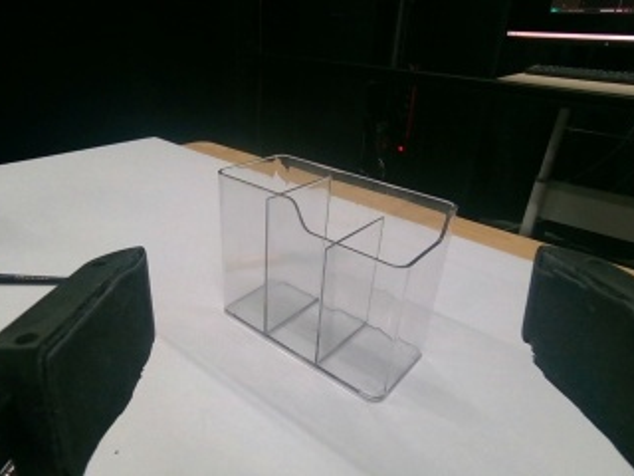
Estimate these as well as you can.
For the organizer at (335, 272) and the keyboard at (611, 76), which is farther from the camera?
The keyboard is deeper.
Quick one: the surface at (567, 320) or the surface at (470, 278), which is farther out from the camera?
Looks like the surface at (470, 278).
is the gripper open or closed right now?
The gripper is open, with its two dark fingers wide apart.
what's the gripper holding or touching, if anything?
It isn't holding anything.
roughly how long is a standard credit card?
A standard credit card is about 8.6 cm long.
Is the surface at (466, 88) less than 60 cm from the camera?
no
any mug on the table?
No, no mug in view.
